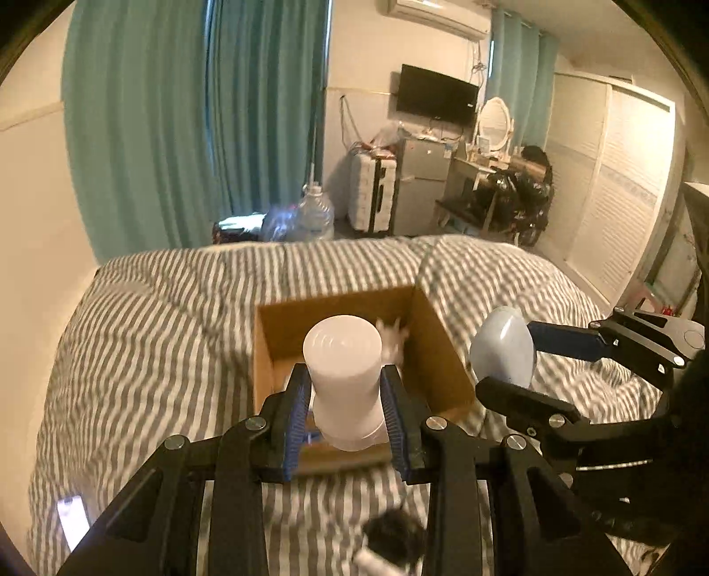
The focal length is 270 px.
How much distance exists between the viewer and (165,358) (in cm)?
31.5

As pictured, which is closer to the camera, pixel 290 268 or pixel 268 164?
pixel 290 268

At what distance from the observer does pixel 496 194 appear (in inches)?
50.59

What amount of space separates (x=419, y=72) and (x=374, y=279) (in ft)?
7.244

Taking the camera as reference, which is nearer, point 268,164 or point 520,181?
point 520,181

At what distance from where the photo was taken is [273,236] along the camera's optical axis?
1794 mm

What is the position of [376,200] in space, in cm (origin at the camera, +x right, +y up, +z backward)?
(24.1, 74.6, -193.1)

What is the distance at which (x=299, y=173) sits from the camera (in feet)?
6.614

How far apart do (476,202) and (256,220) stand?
1658 mm

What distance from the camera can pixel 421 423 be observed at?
0.251 ft

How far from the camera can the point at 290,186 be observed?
206.5 cm

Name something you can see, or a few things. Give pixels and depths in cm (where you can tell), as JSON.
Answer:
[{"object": "water jug", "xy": [315, 218]}, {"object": "phone", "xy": [72, 523]}, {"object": "black coiled cable", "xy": [395, 541]}, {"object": "open cardboard box", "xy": [439, 355], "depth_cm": 31.1}, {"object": "white cylindrical bottle", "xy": [343, 372], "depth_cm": 10.5}]

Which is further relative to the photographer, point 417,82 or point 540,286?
point 417,82

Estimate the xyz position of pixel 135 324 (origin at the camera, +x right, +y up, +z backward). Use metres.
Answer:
(-0.329, -0.038, -0.336)

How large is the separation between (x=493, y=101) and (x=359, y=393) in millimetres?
2850

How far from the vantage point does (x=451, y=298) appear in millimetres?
446

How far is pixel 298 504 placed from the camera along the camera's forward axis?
0.230m

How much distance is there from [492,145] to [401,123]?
3.122 ft
